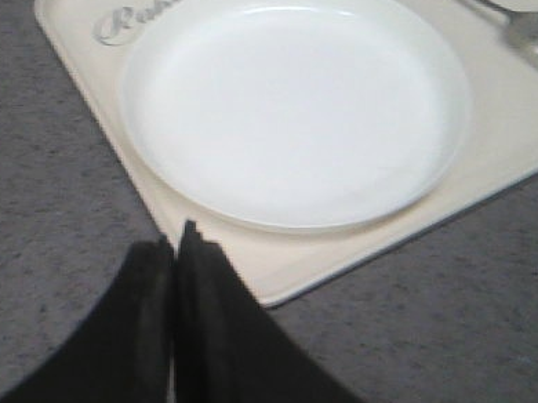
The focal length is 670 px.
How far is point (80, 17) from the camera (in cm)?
44.4
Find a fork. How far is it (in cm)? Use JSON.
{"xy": [531, 35], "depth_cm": 39.2}
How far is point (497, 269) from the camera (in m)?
0.308
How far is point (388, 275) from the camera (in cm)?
31.1
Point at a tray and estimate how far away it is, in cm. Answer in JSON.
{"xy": [531, 122], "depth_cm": 35.9}
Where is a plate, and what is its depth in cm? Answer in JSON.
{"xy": [293, 101], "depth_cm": 38.1}
